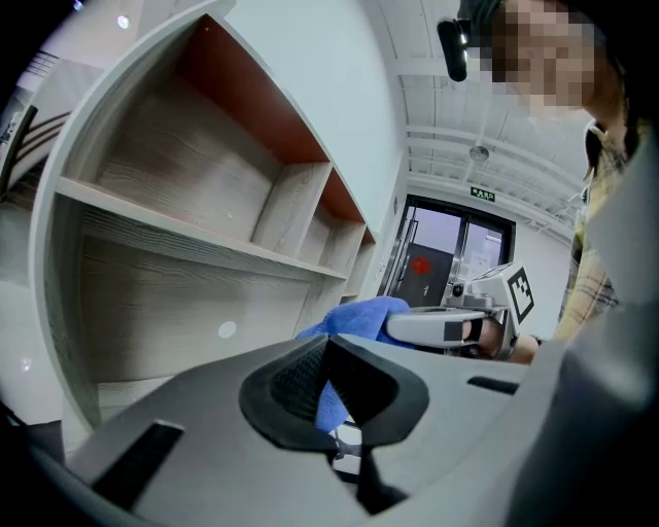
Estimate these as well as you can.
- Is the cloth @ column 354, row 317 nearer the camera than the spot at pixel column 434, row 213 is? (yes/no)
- yes
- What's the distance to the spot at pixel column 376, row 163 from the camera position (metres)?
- Depth: 0.840 meters.
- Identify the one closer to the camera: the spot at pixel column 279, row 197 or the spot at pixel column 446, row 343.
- The closer one is the spot at pixel column 446, row 343.
